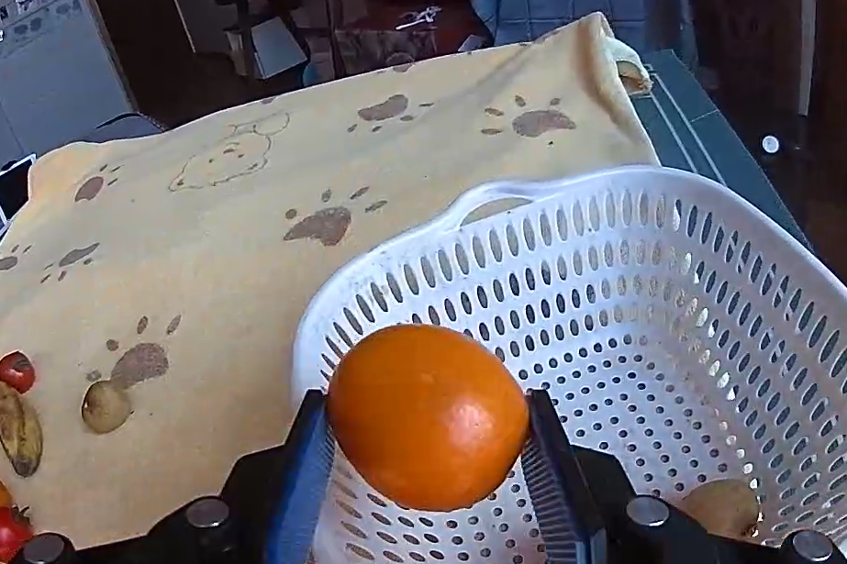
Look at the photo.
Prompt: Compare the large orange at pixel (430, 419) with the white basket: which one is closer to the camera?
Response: the large orange

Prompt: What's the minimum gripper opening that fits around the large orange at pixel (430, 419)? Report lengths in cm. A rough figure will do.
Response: 4 cm

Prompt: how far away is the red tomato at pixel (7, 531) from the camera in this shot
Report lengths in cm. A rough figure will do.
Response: 20 cm

